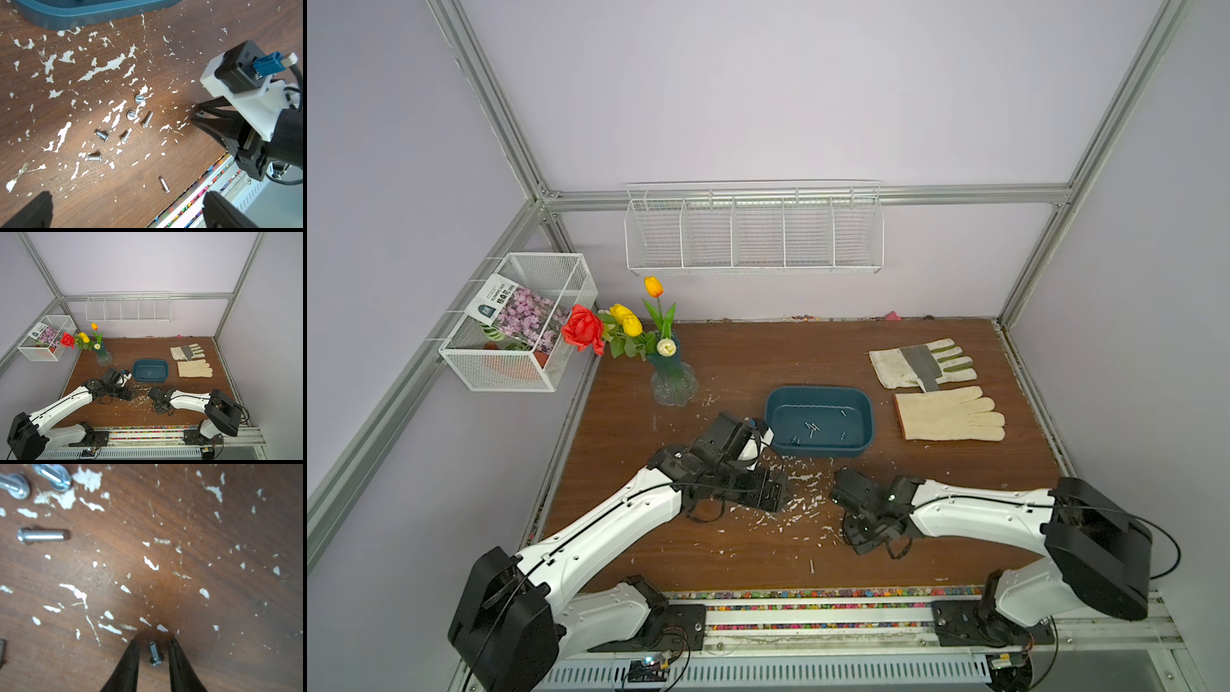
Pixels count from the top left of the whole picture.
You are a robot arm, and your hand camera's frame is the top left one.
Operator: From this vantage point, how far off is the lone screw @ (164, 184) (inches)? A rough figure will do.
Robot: 10 inches
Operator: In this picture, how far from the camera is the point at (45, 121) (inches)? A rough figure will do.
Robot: 6 inches
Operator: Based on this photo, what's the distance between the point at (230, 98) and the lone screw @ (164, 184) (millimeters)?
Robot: 150 millimeters
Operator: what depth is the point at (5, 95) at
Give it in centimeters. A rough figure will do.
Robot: 13 centimeters
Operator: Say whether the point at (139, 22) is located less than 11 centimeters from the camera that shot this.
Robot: no
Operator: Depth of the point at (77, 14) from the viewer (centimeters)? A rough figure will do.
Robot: 11 centimeters
